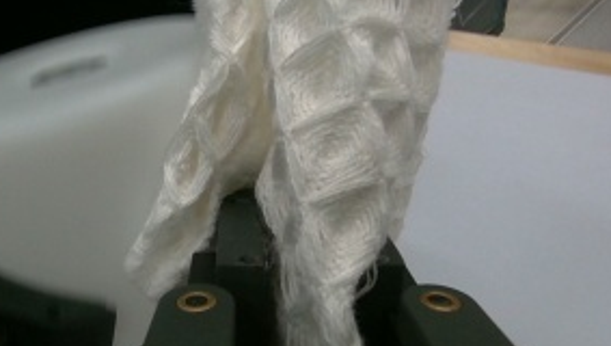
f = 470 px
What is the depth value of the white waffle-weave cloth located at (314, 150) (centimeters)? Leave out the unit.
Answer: 7.8
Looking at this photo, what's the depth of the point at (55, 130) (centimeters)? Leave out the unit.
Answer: 9.6
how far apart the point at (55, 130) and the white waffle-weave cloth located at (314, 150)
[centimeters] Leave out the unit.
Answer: 5.9
